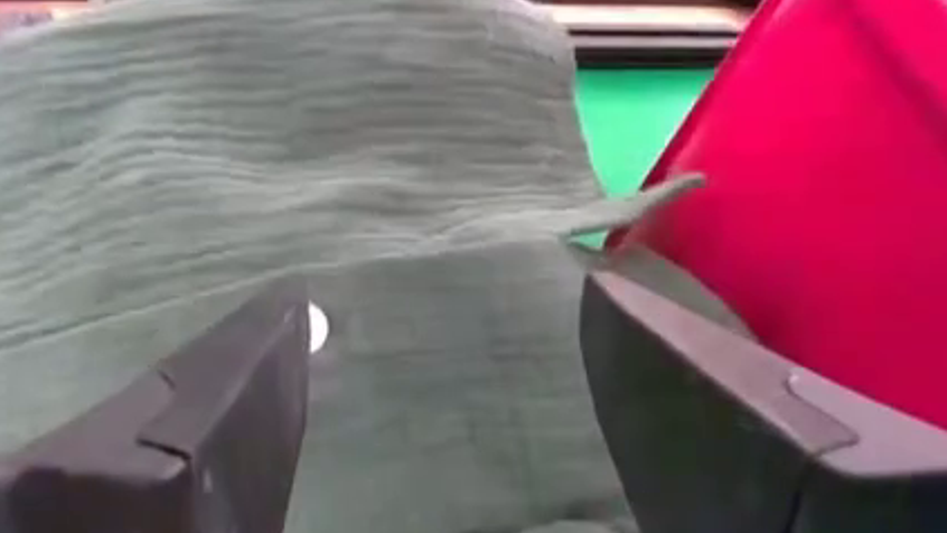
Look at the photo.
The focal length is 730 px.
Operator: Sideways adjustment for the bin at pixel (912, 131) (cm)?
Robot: right 10.8
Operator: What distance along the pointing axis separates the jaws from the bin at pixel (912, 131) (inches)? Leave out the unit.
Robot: 2.3
